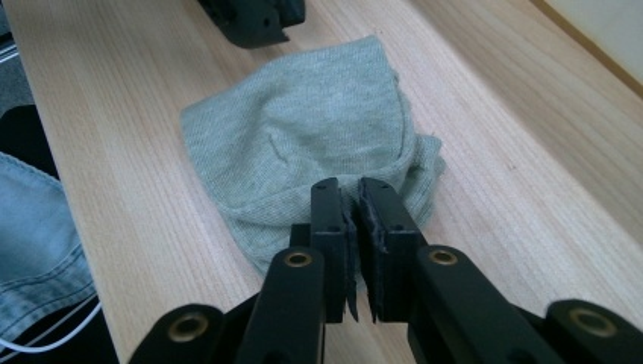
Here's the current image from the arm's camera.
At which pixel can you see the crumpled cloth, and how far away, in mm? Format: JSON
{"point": [304, 152], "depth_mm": 106}
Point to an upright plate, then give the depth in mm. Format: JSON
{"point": null, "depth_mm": null}
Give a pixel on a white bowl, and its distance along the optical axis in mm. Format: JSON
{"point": null, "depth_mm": null}
